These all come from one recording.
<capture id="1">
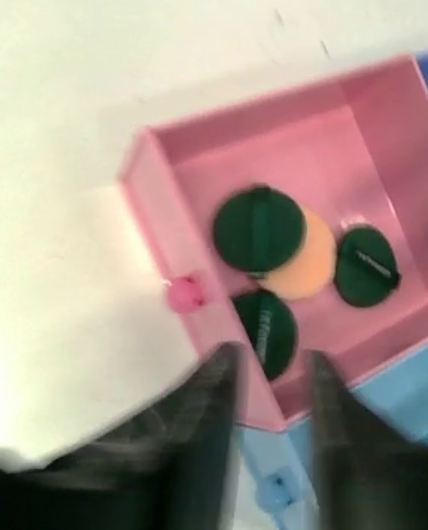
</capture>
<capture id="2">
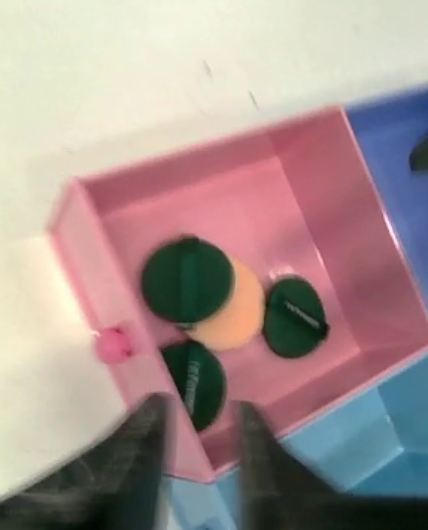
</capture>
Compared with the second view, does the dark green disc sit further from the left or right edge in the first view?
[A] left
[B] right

[A] left

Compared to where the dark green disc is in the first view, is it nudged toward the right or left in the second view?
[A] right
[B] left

[B] left

